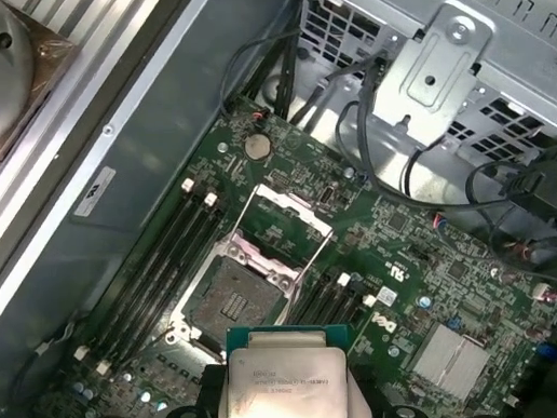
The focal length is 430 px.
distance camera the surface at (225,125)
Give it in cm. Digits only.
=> 34.0
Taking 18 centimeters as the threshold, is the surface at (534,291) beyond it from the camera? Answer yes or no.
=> yes
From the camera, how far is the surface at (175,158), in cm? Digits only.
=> 31.1
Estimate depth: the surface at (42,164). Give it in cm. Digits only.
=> 35.9
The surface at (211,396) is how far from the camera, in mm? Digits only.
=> 128
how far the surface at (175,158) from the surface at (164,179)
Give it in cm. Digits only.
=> 1.8
